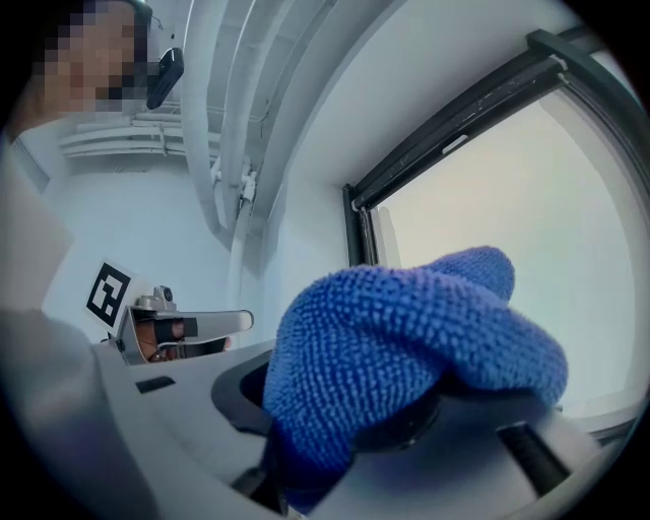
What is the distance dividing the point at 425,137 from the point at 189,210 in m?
1.883

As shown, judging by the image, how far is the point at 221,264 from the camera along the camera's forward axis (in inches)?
49.99

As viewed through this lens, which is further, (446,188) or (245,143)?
(245,143)

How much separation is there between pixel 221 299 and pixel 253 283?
31.8cm

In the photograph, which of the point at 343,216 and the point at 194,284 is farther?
the point at 194,284

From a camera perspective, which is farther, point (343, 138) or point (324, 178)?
point (324, 178)

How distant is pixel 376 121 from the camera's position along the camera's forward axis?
0.369 meters

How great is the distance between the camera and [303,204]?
1.823 feet

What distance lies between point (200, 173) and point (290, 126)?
605mm

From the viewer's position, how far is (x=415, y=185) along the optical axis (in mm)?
463

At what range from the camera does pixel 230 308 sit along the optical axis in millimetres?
830

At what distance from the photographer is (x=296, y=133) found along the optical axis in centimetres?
59.3

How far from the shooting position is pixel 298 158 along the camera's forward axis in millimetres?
508

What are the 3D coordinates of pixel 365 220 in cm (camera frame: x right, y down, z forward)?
(14.8, -15.3, 57.8)

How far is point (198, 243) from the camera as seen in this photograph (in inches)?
47.13

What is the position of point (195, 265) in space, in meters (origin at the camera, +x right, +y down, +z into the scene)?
(-1.184, 0.047, 1.141)

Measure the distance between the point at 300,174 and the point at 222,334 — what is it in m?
0.623
